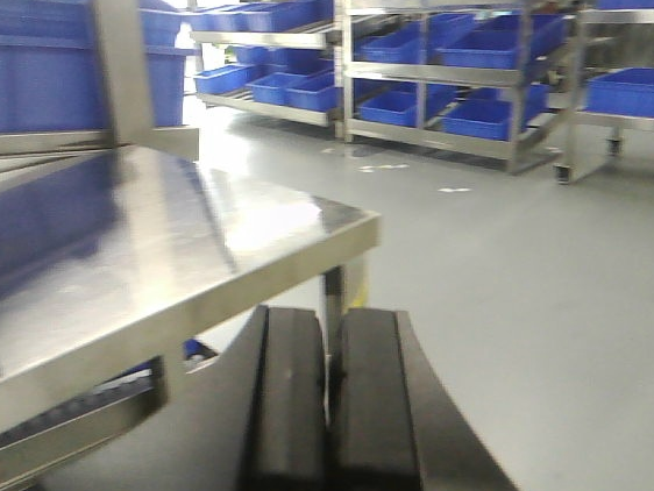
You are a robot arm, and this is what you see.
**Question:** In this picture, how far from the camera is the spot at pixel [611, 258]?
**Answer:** Roughly 2307 millimeters from the viewpoint.

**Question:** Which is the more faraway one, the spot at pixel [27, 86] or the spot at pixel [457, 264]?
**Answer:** I think the spot at pixel [457, 264].

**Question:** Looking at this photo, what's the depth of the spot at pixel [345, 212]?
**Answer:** Around 601 millimeters.

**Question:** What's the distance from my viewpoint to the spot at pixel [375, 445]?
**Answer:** Somewhere near 80 millimeters.

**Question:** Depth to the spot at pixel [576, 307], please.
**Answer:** The spot at pixel [576, 307] sits about 2011 millimeters away.

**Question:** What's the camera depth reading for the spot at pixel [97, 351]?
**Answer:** About 385 millimeters from the camera.

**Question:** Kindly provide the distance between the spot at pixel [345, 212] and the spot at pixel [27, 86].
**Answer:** It's about 540 millimeters.

